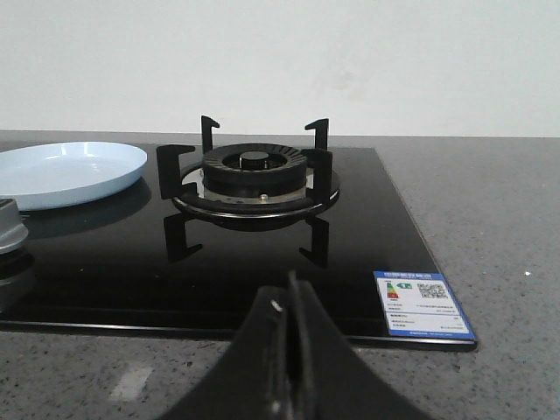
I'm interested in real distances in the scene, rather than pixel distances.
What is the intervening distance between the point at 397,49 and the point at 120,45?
16.97 inches

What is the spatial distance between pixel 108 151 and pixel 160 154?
0.617 feet

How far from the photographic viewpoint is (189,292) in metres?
0.28

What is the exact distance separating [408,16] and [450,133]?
196 millimetres

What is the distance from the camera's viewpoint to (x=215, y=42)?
672 millimetres

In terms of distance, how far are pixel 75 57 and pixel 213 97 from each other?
8.95 inches

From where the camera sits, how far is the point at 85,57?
69.5cm

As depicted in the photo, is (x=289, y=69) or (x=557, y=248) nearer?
(x=557, y=248)

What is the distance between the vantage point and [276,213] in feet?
1.24

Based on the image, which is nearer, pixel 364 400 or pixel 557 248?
pixel 364 400

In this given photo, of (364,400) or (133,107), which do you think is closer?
(364,400)

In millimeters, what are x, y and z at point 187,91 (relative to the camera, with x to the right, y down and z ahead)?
(-146, -177, 706)

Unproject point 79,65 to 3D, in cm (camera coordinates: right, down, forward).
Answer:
(-31.9, -21.7, 70.1)

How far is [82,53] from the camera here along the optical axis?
27.29 inches

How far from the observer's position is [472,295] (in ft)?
0.93

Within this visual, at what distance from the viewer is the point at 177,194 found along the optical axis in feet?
1.31

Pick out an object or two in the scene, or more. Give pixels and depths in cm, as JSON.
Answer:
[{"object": "blue-edged sticker", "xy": [422, 305], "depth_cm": 26.1}]

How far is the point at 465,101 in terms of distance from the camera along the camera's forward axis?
0.68 metres
